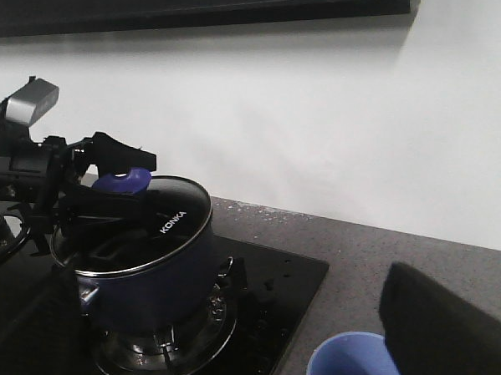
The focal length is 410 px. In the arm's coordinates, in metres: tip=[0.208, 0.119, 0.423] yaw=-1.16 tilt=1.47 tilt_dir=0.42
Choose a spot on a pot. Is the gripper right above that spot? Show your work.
Pot: at (145, 276)
Going straight down, the gripper lands: below the picture
Gap right in the picture ≈ -0.112 m
Gap up in the picture ≈ 0.212 m
Picture right, in the arm's axes = (cos(yaw), sin(yaw)) = (cos(-1.16), sin(-1.16)) = (0.399, -0.917)
Picture up, in the arm's axes = (-sin(yaw), cos(yaw)) = (0.917, 0.399)
Move = gap right × picture right + gap up × picture up = -0.112 × (0.399, -0.917) + 0.212 × (0.917, 0.399) = (0.150, 0.187) m
Target = tip + move = (0.208, 0.119) + (0.150, 0.187) = (0.358, 0.306) m
Length of the move = √(0.150² + 0.187²) = 0.240 m
Lined up (within 0.02 m)? 0.240 ≥ 0.02, so no
